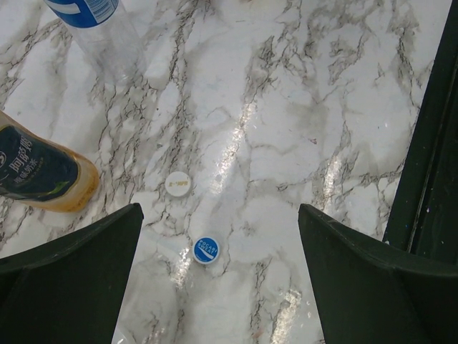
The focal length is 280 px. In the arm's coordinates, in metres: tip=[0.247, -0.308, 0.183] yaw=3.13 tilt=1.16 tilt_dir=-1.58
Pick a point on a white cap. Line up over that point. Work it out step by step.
White cap: at (179, 180)
Spot straight below the gripper: (225, 235)
Offset right in the image ~ -0.051 m
Offset up in the image ~ 0.058 m
Image right, in the arm's axes = (cos(yaw), sin(yaw)) = (cos(3.13), sin(3.13)) = (-1.000, 0.012)
Image up, in the arm's axes = (-sin(yaw), cos(yaw)) = (-0.012, -1.000)
Move = offset right * image right + offset up * image up = -0.051 * (-1.000, 0.012) + 0.058 * (-0.012, -1.000) = (0.050, -0.059) m
Goal = tip + move = (0.247, -0.308) + (0.050, -0.059) = (0.297, -0.367) m
Length of the move = sqrt(0.050**2 + (-0.059)**2) = 0.077 m
Lined up to begin with (within 0.02 m)? 0.077 >= 0.02, so no
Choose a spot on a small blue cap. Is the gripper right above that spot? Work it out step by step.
Small blue cap: at (205, 250)
Spot straight below the gripper: (225, 235)
Offset right in the image ~ -0.020 m
Offset up in the image ~ -0.016 m
Image right, in the arm's axes = (cos(yaw), sin(yaw)) = (cos(3.13), sin(3.13)) = (-1.000, 0.012)
Image up, in the arm's axes = (-sin(yaw), cos(yaw)) = (-0.012, -1.000)
Move = offset right * image right + offset up * image up = -0.020 * (-1.000, 0.012) + (-0.016) * (-0.012, -1.000) = (0.020, 0.016) m
Goal = tip + move = (0.247, -0.308) + (0.020, 0.016) = (0.267, -0.292) m
Length of the move = sqrt(0.020**2 + 0.016**2) = 0.026 m
Lined up (within 0.02 m)? 0.026 >= 0.02, so no
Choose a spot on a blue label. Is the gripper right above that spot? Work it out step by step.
Blue label: at (80, 13)
Spot straight below the gripper: (225, 235)
Offset right in the image ~ -0.125 m
Offset up in the image ~ 0.181 m
Image right, in the arm's axes = (cos(yaw), sin(yaw)) = (cos(3.13), sin(3.13)) = (-1.000, 0.012)
Image up, in the arm's axes = (-sin(yaw), cos(yaw)) = (-0.012, -1.000)
Move = offset right * image right + offset up * image up = -0.125 * (-1.000, 0.012) + 0.181 * (-0.012, -1.000) = (0.123, -0.182) m
Goal = tip + move = (0.247, -0.308) + (0.123, -0.182) = (0.370, -0.490) m
Length of the move = sqrt(0.123**2 + (-0.182)**2) = 0.220 m
Lined up (within 0.02 m)? 0.220 >= 0.02, so no
